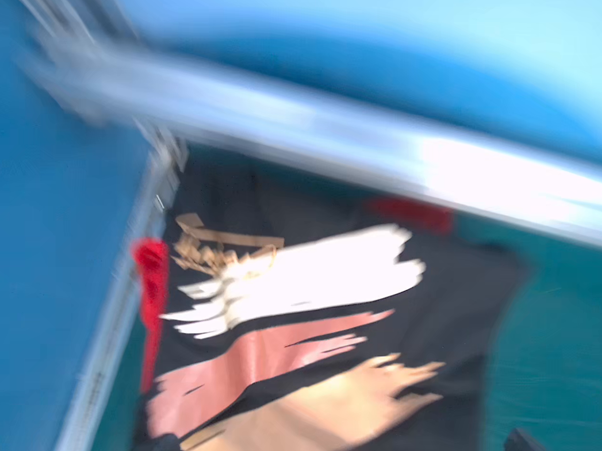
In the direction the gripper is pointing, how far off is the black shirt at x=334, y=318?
approximately 0.120 m
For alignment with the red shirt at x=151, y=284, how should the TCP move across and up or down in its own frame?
0.131 m to the left / 0.037 m down
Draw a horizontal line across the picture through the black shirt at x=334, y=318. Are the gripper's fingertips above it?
no
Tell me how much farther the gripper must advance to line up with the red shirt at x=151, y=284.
approximately 0.127 m
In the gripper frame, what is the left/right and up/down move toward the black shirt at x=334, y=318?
0.004 m to the left / 0.061 m down
